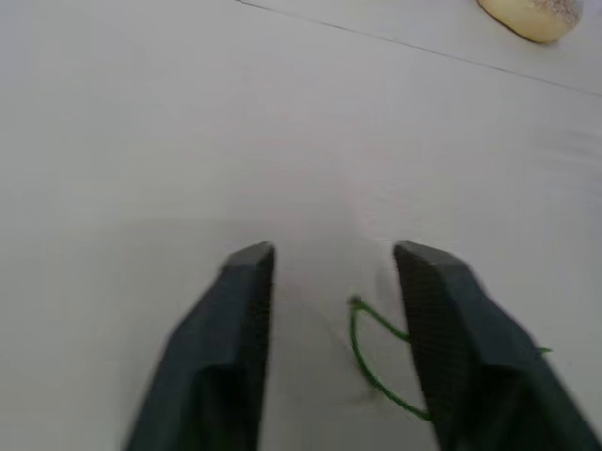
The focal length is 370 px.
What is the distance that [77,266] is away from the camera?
3.80 inches

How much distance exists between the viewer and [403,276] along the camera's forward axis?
94 mm

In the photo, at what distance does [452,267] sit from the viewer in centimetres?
7.5

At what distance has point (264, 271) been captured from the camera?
0.082 meters

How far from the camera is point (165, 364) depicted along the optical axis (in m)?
0.062

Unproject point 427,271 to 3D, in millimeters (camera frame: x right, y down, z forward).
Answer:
(26, 9, 78)

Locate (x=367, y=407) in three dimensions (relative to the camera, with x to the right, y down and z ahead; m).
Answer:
(0.017, 0.047, 0.097)

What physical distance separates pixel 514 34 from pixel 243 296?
1.225 feet

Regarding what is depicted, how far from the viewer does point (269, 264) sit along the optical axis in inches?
3.37

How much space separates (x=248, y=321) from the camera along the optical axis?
0.066 m

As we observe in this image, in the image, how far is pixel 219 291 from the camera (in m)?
0.069

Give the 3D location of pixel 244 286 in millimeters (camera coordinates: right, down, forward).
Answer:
(-11, 11, 70)

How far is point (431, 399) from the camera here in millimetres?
76
